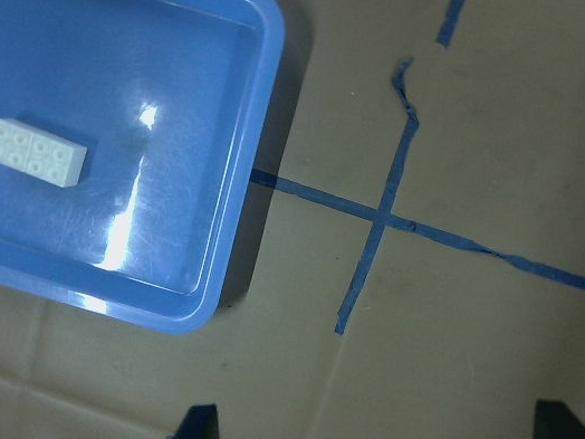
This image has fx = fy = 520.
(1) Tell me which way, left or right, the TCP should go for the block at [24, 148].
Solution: Looks like left.
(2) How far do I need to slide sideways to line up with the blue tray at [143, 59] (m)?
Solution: Approximately 0.159 meters to the left.
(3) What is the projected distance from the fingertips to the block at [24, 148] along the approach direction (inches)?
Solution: Still 9.7 inches.
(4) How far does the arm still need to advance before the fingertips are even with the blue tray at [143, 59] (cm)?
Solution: 25.4 centimeters.
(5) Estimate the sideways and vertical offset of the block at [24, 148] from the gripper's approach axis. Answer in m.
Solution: Move the gripper 0.251 meters to the left and 0.091 meters up.
